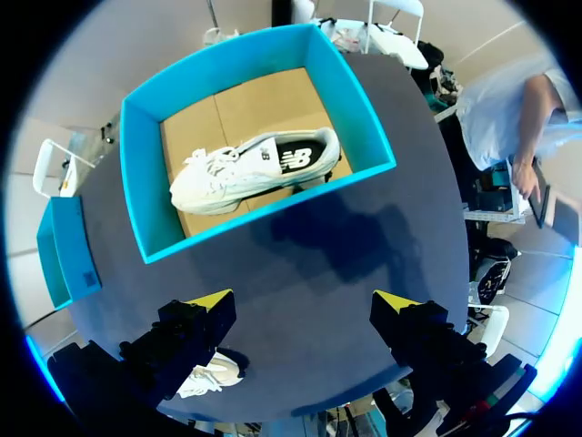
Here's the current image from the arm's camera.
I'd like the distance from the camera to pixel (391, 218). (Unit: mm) roughly 379 millimeters
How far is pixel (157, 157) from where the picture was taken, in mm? roughly 284 millimeters
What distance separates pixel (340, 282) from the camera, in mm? roughly 374 millimeters
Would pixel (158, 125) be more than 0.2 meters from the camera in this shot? yep
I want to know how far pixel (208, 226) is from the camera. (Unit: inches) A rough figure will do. roughly 13 inches
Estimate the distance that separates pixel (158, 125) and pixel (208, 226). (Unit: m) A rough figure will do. roughly 0.27 meters
